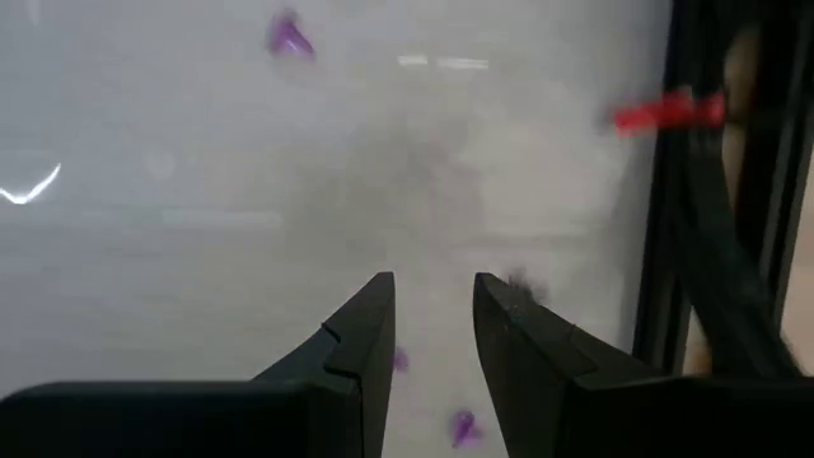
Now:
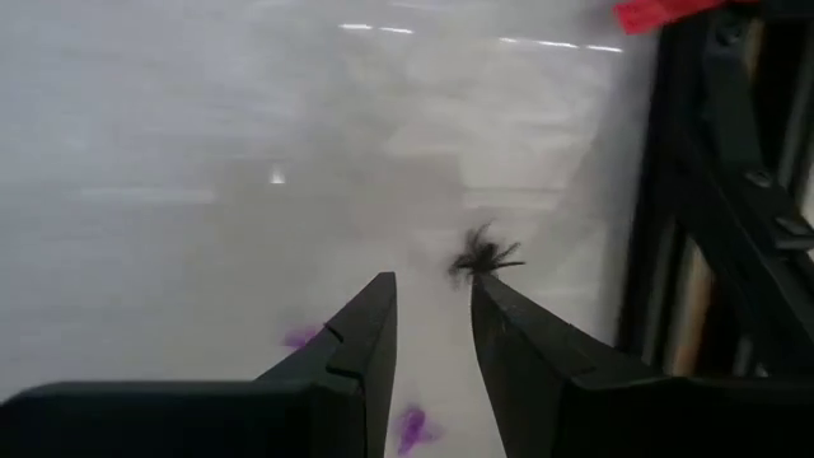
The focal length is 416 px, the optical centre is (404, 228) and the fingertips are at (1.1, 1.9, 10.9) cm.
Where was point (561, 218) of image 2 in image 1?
[581, 263]
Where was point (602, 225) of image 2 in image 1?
[615, 271]
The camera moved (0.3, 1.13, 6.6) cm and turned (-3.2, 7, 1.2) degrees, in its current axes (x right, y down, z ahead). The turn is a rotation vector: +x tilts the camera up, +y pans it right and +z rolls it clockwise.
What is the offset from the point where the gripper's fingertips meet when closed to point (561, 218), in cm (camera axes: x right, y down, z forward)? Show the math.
Match in image 1: (581, 263)
Lens distortion: small
Corrected for the turn = (581, 263) rotated by (3.2, -7, -1.2) degrees = (524, 236)
Parallax in x = 524 - 561 = -37 px
Pixels from centre = 524 - 404 = 120 px
Depth = (focal length · move right - pixels from centre · move ahead) / parallax = (416 · 0.3 - 120 · 6.6) / (-37) = (124.8 - 792) / (-37) = -667.2 / (-37) = 18.0 cm
Right of the camera = (x - centre x) · depth / focal length = (561 - 404) · 18.0 / 416 = 6.8 cm
Down from the camera = (y - centre y) · depth / focal length = (218 - 228) · 18.0 / 416 = -0.4 cm
From the fingertips = (right, down, depth) - fingertips = (6.8, -0.4, 18.0) - (1.1, 1.9, 10.9) = (5.7, -2.3, 7.1) cm
Between the fingers? no
